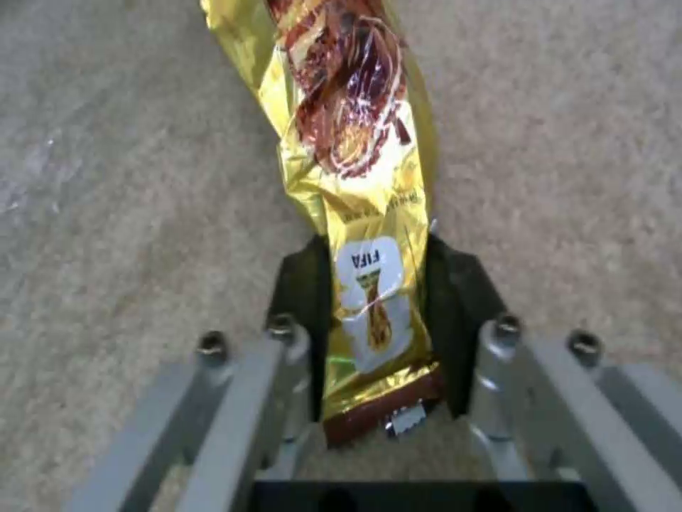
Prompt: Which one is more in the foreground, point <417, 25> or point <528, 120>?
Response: point <528, 120>

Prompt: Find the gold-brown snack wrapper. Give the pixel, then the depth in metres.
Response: <354, 178>, 0.107 m

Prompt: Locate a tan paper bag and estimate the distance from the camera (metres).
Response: no tan paper bag in view

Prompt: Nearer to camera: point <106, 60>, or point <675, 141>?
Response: point <675, 141>

